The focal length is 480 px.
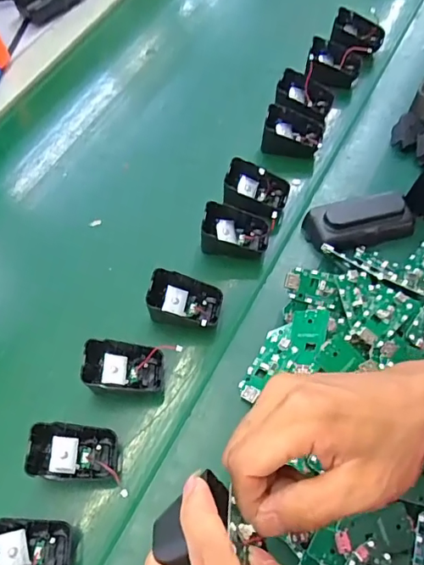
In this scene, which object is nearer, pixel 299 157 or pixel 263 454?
pixel 263 454

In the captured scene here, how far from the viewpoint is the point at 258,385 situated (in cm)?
41.4

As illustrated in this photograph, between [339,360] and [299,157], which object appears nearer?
[339,360]

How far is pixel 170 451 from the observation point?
38.3 cm

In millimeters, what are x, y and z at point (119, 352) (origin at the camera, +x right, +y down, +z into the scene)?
(-82, 63, 422)

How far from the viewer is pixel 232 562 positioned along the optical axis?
0.598ft

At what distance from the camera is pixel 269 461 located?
22.1 cm

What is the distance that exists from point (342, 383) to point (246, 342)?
0.21 metres

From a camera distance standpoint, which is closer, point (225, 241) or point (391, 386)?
point (391, 386)

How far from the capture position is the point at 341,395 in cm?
23.1

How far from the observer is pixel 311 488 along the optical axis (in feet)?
0.73

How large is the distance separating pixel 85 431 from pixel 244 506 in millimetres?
196

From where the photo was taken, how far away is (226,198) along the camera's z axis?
50.9cm

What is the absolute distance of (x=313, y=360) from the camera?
0.41 meters

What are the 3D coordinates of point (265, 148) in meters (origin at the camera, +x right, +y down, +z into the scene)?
(0.061, -0.152, 0.584)

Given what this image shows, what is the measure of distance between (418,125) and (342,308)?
26.6 cm

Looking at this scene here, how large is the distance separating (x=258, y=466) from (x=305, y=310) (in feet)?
0.79

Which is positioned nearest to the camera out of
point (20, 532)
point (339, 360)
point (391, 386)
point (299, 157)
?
point (391, 386)

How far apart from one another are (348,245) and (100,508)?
0.34 metres

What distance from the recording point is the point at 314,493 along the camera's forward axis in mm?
222

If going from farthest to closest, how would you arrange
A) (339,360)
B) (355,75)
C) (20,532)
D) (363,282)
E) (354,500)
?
1. (355,75)
2. (363,282)
3. (339,360)
4. (20,532)
5. (354,500)

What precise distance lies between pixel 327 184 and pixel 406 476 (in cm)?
38.5

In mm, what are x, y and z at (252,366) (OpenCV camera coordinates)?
(36, 76, 424)
